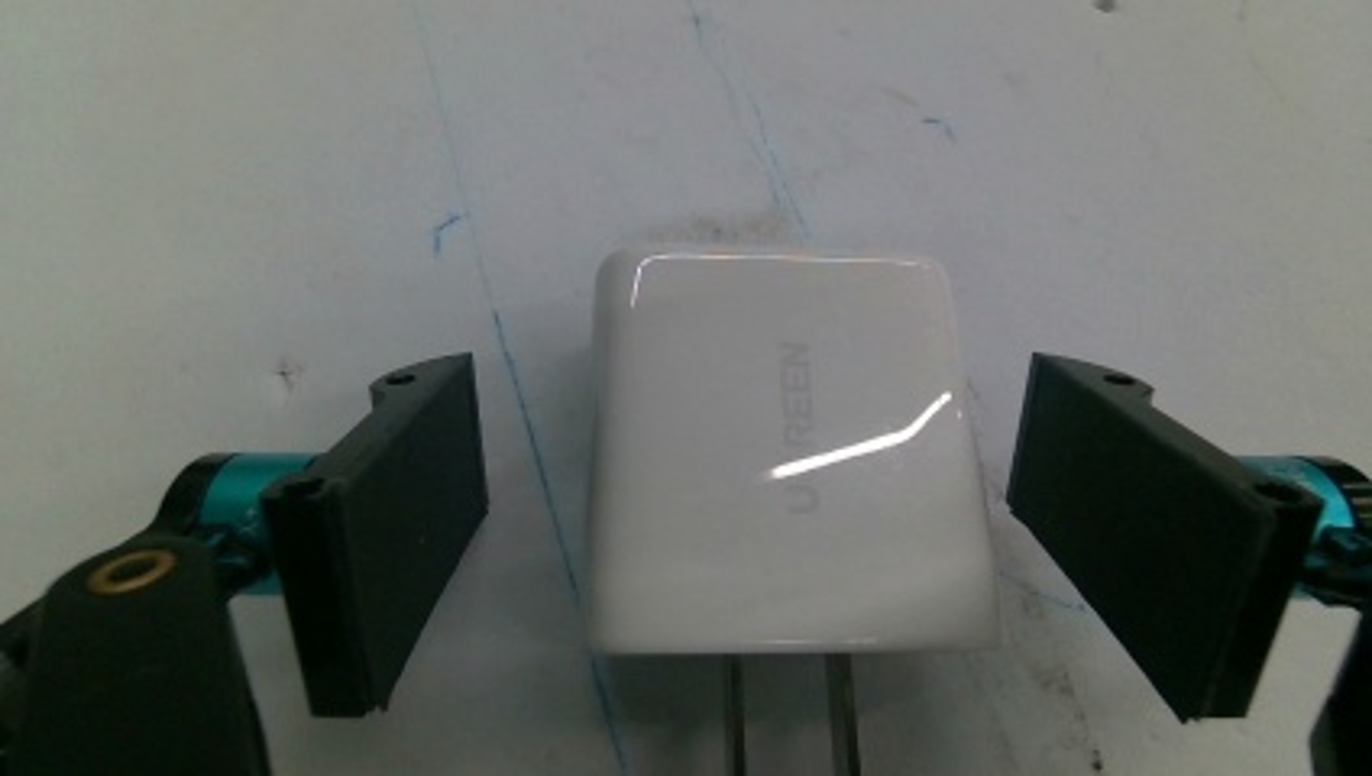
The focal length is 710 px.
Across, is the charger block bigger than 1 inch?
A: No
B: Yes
B: Yes
